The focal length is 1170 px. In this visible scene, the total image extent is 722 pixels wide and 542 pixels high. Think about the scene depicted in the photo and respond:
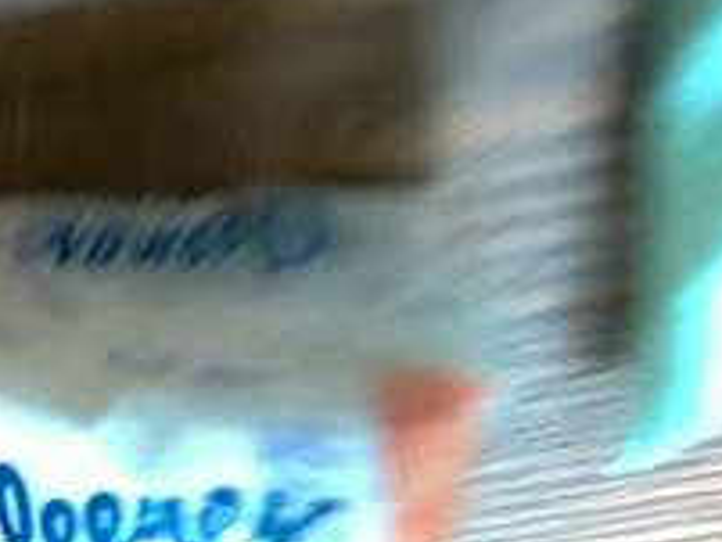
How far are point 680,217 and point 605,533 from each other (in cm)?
4.4

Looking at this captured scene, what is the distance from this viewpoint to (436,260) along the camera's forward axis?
0.106 meters

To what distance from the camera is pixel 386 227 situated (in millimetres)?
94

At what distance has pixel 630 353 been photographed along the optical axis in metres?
0.119

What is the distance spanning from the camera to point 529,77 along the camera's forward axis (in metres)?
0.096

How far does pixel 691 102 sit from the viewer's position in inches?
3.99

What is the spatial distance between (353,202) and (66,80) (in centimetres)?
2.5

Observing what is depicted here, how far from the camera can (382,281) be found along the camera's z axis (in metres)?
0.085

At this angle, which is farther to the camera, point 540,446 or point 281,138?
point 540,446

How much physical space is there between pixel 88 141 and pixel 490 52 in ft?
0.105

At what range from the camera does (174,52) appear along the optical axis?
8.8cm

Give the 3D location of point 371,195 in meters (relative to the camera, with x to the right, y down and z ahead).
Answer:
(0.000, -0.006, 0.099)

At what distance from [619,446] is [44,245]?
6.9cm

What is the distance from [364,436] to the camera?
0.077 meters

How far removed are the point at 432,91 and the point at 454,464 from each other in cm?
3.0

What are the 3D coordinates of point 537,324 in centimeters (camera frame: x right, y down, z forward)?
(1.6, 0.5, 11.4)

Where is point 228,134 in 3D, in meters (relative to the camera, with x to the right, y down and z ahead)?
(-0.011, -0.011, 0.094)

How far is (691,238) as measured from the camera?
11.1cm

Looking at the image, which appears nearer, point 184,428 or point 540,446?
point 184,428
